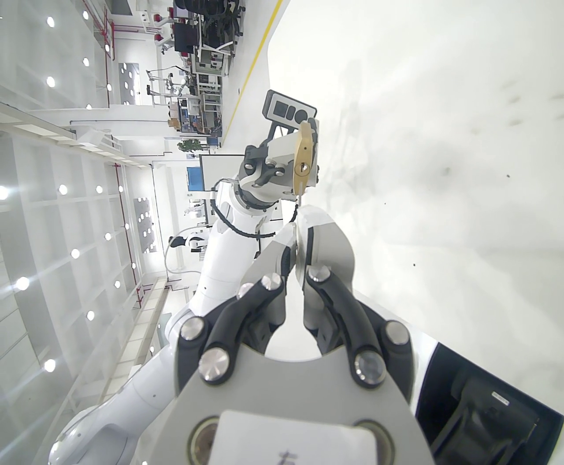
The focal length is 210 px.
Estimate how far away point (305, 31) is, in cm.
40.0
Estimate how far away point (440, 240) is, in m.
0.208
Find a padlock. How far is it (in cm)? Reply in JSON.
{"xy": [303, 152], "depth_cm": 14.9}
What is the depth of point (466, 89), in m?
0.166
